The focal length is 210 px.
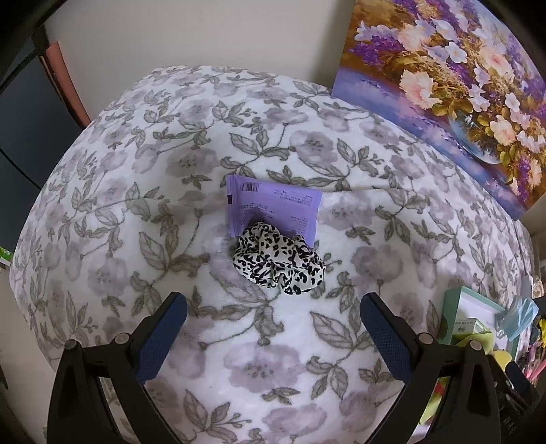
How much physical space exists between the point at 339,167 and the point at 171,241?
232 millimetres

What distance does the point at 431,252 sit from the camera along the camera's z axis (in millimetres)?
225

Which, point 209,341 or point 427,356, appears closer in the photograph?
point 427,356

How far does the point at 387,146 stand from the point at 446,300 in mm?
258

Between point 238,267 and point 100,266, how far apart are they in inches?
7.48

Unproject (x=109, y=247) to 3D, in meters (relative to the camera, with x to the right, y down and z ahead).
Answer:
(-0.210, 0.016, 0.211)

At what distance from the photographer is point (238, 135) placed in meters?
0.280

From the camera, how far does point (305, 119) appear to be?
299 millimetres

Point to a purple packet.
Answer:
(273, 208)

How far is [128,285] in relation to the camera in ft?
0.646

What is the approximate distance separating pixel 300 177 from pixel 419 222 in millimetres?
180

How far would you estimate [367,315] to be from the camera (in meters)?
0.101

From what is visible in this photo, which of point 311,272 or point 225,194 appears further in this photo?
point 225,194

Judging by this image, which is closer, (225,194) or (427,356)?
(427,356)

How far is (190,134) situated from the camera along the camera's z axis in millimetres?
280

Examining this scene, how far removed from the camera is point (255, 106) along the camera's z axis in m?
0.306

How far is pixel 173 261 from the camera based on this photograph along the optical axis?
0.689 ft

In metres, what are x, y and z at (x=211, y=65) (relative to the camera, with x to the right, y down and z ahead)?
(-0.148, -0.415, 0.375)

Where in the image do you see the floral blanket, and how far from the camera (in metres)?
(136, 212), 0.223 metres

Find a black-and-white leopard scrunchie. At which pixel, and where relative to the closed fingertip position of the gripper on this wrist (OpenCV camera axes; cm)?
(278, 261), offset (0.6, -1.3, 4.3)
